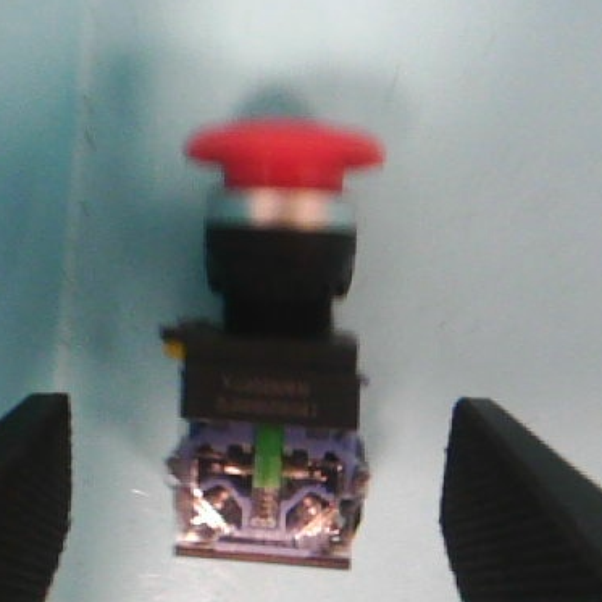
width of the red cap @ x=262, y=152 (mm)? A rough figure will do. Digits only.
12

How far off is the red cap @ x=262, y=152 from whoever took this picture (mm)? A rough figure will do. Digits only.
143

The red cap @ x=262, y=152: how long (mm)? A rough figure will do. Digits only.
38

